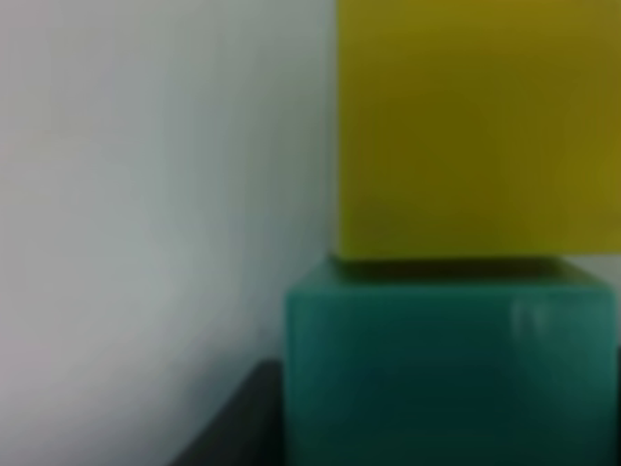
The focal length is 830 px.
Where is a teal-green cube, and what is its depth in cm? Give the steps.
Position in the image: (452, 389)
Opposite edges: (285, 387), (616, 387)
Span in pixels = 616 - 285 = 331 px
Actual span ~ 4.1 cm
Depth = focal length * actual span / span in pixels = 830 * 4.1 / 331 = 10.3 cm
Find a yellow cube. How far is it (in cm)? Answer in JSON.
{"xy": [490, 126], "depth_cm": 10.6}
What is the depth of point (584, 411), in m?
0.104
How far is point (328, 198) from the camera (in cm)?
14.1
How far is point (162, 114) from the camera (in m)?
0.141
